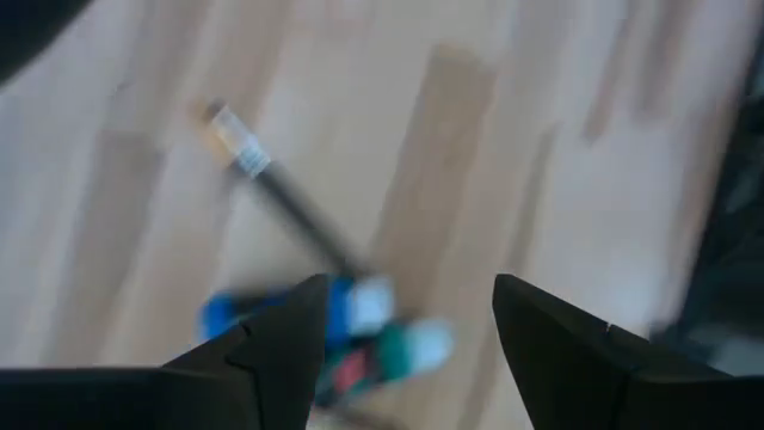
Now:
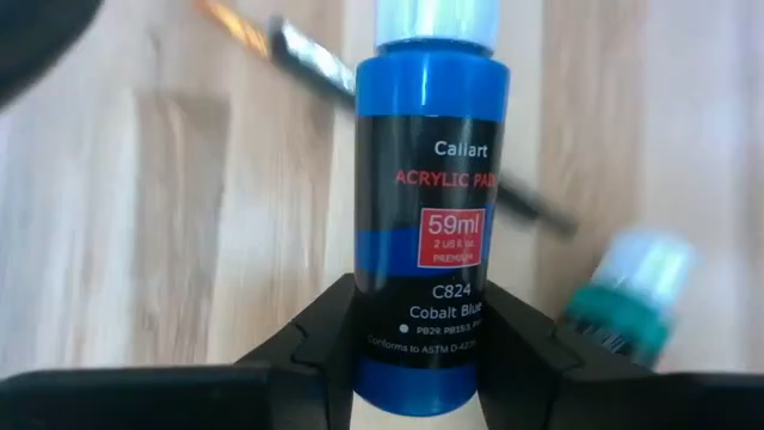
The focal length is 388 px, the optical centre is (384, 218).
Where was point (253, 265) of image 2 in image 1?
[159, 279]
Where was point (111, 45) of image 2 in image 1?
[81, 97]
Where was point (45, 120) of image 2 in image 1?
[17, 141]
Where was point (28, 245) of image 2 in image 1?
out of view
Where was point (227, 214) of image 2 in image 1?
[147, 240]
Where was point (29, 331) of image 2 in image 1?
out of view
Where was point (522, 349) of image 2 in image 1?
on the gripper
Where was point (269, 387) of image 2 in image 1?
on the gripper
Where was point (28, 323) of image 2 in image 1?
out of view
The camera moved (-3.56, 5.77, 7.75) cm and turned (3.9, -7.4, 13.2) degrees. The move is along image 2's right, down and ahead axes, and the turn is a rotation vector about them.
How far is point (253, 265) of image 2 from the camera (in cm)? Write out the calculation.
Match in image 1: (159, 279)
Lens distortion: small
With the camera's turn undone = (159, 279) rotated by (-3.9, 7.4, -13.2) degrees = (240, 344)
Parallax in y = 344 - 265 = 79 px
Pixels from centre = 344 - 218 = 126 px
Depth = (focal length * move down - pixels from centre * move ahead) / parallax = (388 * 5.77 - 126 * 7.75) / 79 = (2238.76 - 976.5) / 79 = 1262.26 / 79 = 16.0 cm
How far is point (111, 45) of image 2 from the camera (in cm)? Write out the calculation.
Match in image 1: (81, 97)
Lens distortion: small
With the camera's turn undone = (81, 97) rotated by (-3.9, 7.4, -13.2) degrees = (143, 194)
Parallax in y = 194 - 45 = 149 px
Pixels from centre = 194 - 218 = -24 px
Depth = (focal length * move down - pixels from centre * move ahead) / parallax = (388 * 5.77 - (-24) * 7.75) / 149 = (2238.76 - (-186)) / 149 = 2424.76 / 149 = 16.3 cm
